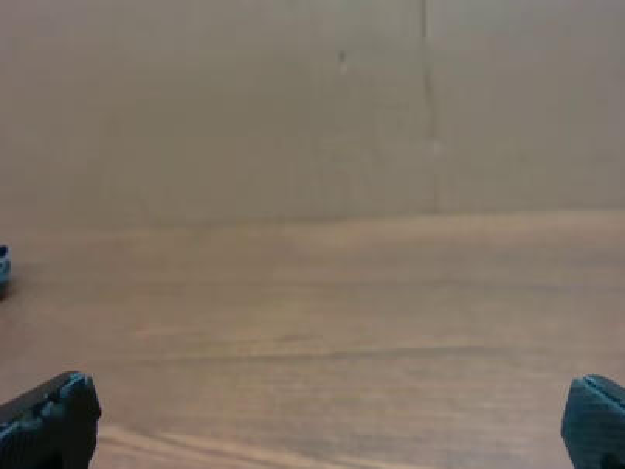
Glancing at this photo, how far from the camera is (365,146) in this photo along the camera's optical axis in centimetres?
63.3

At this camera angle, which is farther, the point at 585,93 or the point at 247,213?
the point at 247,213

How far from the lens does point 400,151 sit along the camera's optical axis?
620 millimetres

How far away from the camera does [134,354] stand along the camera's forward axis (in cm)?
48.3

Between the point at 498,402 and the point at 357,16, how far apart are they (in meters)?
0.434

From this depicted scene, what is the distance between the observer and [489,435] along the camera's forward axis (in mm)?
322

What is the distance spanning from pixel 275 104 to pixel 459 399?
0.434 meters

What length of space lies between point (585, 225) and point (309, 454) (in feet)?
1.299

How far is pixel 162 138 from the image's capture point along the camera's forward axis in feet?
2.374

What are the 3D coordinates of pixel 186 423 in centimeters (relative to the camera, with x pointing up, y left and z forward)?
(-14.2, 9.4, 38.7)

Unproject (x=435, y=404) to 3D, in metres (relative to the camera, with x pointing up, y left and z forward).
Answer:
(-0.119, -0.086, 0.354)

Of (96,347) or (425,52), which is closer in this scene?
(96,347)

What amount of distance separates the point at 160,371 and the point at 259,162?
33.1 centimetres

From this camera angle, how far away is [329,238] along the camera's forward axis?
2.086 ft

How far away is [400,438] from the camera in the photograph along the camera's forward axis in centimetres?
33.4

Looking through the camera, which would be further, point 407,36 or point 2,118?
point 2,118

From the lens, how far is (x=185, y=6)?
623 mm

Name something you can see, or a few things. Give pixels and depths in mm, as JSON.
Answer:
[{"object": "brown wall", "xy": [335, 78], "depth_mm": 606}]
